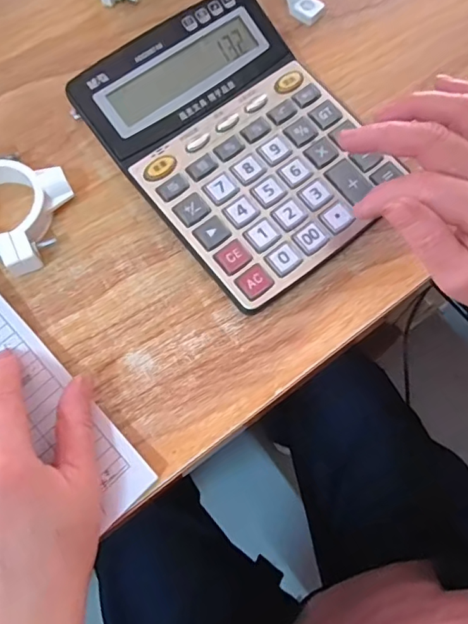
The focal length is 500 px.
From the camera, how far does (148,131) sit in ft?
0.975

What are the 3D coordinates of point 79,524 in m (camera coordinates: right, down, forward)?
(-0.068, 0.094, 0.227)

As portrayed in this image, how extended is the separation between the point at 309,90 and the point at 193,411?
21.1 cm

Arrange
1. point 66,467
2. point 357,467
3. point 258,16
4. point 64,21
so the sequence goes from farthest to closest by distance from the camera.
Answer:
point 357,467, point 64,21, point 258,16, point 66,467

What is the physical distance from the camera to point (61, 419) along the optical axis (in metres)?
0.247

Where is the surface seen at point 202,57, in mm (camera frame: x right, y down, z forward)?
(-20, -162, 308)

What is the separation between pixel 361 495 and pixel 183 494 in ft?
0.616

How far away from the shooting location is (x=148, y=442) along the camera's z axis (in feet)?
0.872

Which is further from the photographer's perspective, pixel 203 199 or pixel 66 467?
pixel 203 199

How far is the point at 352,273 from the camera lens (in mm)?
295

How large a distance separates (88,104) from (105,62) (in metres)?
0.029

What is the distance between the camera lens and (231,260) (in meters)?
0.281

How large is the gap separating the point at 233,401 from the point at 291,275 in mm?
77

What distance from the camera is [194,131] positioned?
301mm

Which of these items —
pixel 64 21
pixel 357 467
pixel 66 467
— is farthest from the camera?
pixel 357 467

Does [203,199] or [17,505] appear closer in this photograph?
[17,505]

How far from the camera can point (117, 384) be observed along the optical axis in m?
0.276

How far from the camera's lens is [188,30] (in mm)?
305

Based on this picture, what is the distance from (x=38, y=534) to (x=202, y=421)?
0.301 ft

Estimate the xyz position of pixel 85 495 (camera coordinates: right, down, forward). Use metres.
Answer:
(-0.068, 0.084, 0.234)

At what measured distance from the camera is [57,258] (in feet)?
0.989

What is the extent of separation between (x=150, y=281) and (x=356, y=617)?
0.876 ft

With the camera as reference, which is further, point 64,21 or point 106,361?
point 64,21
